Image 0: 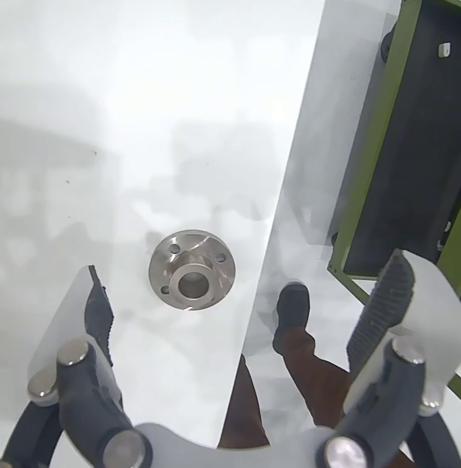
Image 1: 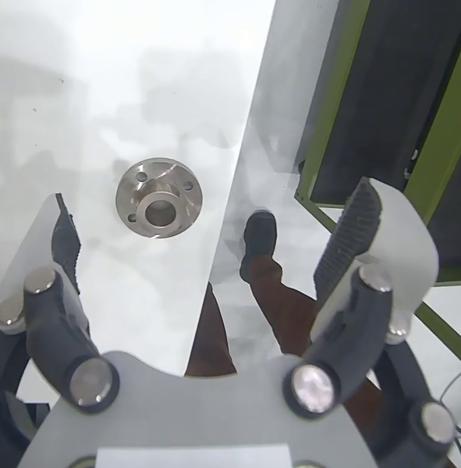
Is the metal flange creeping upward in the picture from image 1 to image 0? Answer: No
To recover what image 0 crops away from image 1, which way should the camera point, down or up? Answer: Down
